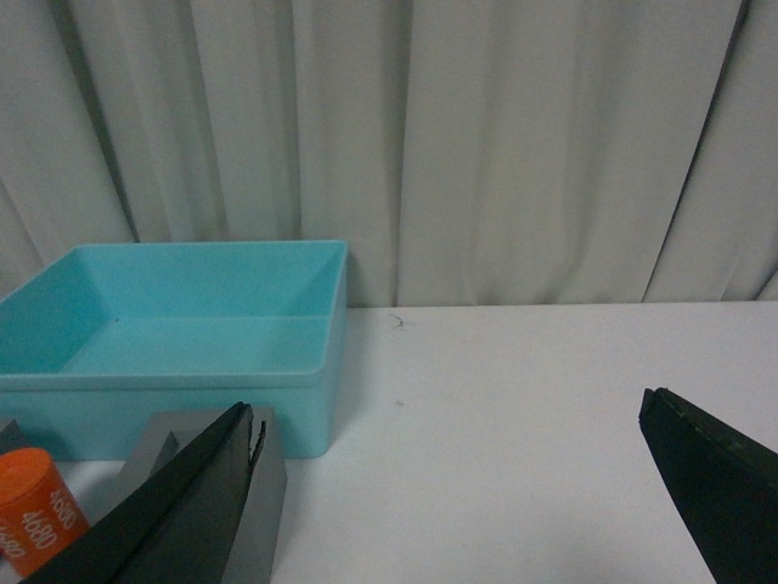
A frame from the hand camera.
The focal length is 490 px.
The planar move that aligns the end effector with the orange cylinder is 23.1 cm to the left and 20.6 cm down.
